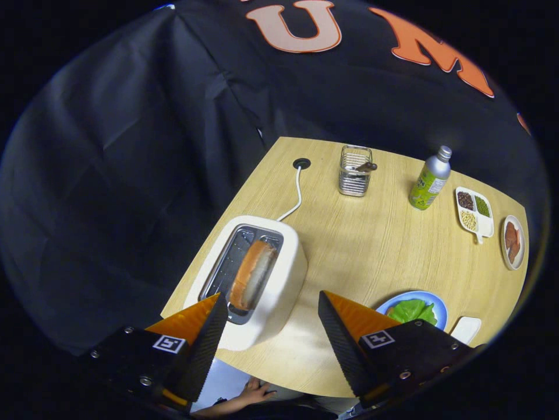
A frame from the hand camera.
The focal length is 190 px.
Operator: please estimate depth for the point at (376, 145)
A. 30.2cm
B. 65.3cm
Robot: B.
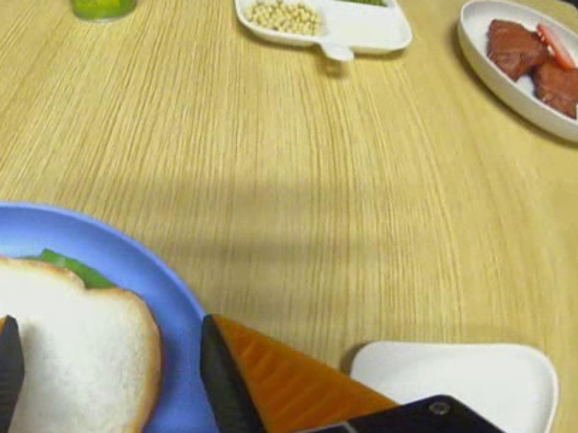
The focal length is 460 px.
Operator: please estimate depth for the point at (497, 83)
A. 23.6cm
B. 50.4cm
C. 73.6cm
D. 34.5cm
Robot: D.
